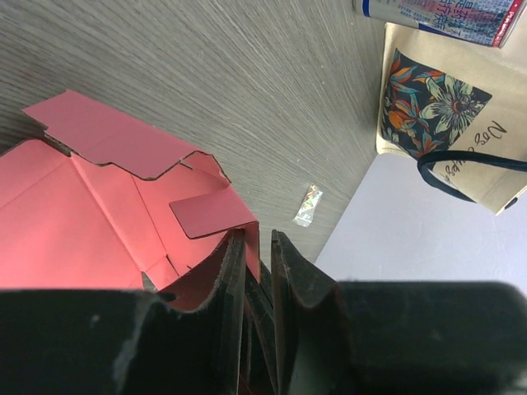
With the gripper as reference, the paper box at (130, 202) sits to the left.
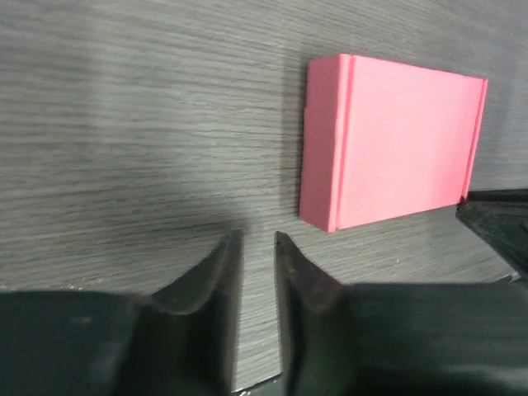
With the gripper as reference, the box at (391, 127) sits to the right.
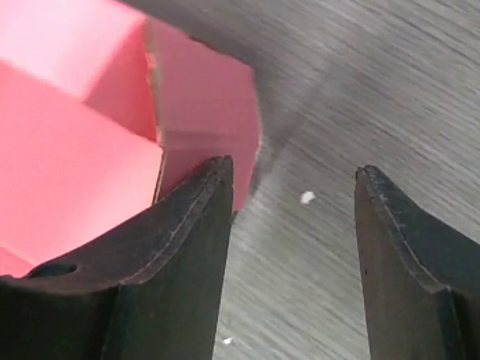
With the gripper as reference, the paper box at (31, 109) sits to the left.
